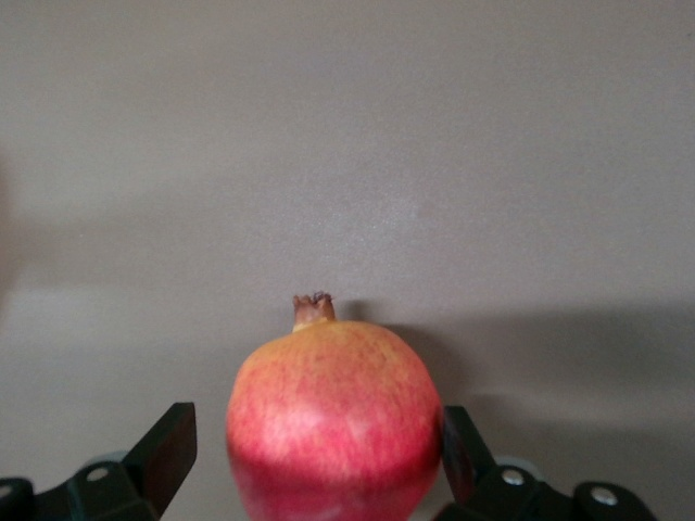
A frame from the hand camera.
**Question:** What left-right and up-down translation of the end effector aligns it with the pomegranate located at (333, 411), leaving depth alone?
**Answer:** The gripper is lined up with the pomegranate located at (333, 411) once it moves 0.6 centimeters right and 1.9 centimeters up.

